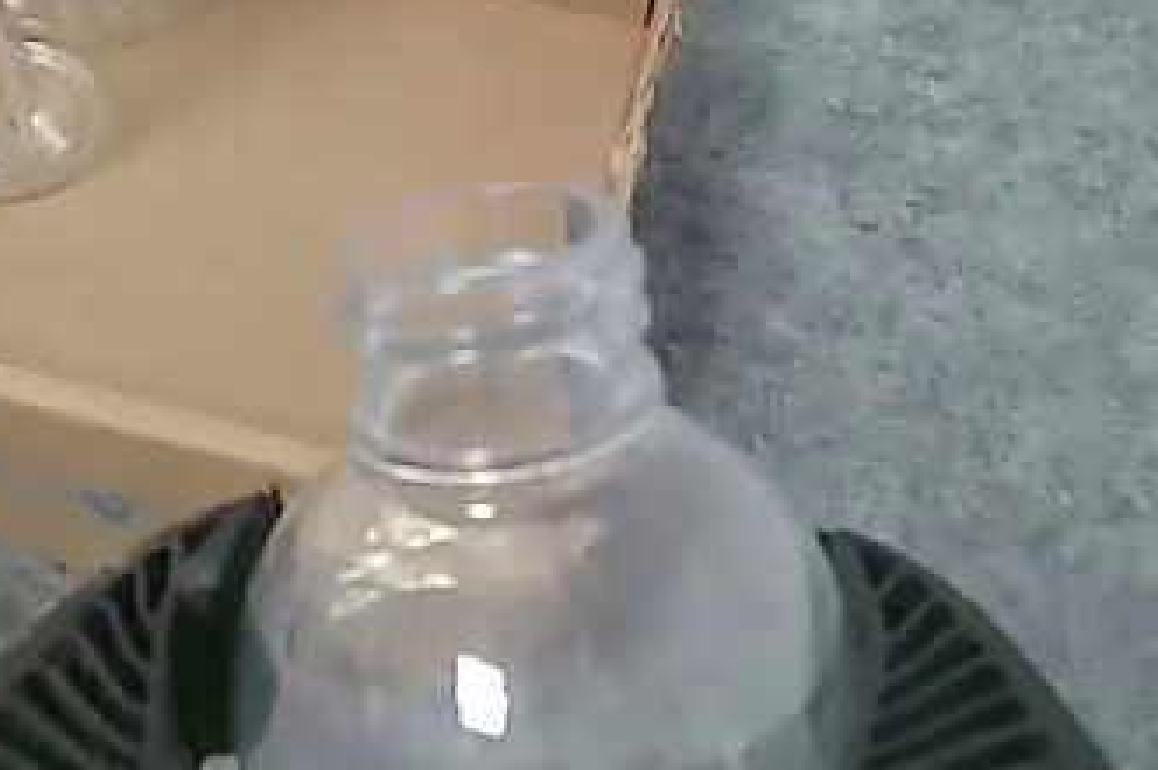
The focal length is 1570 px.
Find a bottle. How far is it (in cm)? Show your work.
Pixel: (547, 659)
Endpoints: (246, 631), (841, 631)
Span in the image = 841 - 246 = 595 px
Real span ≈ 4.2 cm
Depth = focal length · real span / span in the image = 1570 · 4.2 / 595 = 11.1 cm
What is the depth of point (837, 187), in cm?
32.5
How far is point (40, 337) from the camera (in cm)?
28.6
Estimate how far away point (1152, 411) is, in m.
0.299
